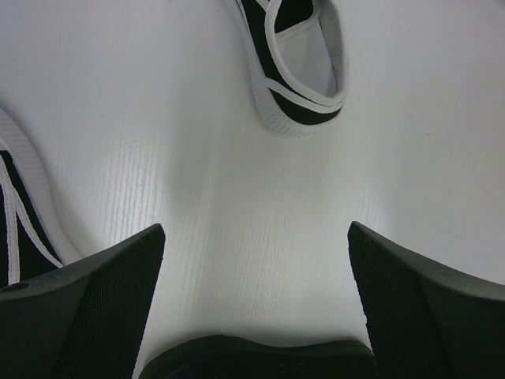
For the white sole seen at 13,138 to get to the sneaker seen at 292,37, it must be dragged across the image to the right.
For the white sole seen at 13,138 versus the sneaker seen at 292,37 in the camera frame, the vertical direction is down.
